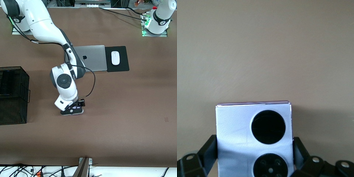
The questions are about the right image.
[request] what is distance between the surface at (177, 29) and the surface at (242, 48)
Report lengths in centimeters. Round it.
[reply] 10 cm.
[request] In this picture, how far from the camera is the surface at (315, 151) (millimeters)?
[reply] 191 mm.
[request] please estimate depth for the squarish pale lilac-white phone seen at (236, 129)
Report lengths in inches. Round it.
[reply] 5 in.
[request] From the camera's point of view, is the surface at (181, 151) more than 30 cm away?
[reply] No.
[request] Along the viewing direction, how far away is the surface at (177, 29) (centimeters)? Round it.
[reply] 20 cm.
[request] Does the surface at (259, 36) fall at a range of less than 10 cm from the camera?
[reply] No.
